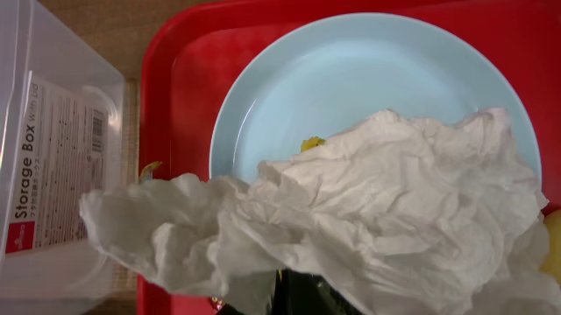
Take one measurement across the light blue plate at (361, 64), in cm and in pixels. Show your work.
Real size ≈ 16.8 cm
Opposite edges: (225, 99), (516, 94)
Size in pixels = √((516 − 225)² + (99 − 94)²) = 291 px
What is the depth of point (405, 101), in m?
0.18
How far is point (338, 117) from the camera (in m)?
0.19
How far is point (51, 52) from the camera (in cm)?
13.8
